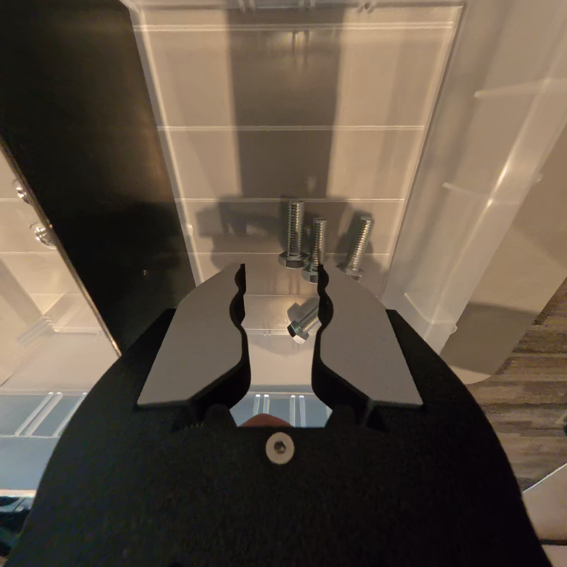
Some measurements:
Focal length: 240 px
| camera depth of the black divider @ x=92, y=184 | 0.076 meters |
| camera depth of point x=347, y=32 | 0.099 meters |
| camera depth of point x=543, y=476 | 2.389 meters |
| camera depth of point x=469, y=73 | 0.093 meters |
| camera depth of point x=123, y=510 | 0.041 meters |
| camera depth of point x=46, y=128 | 0.062 meters |
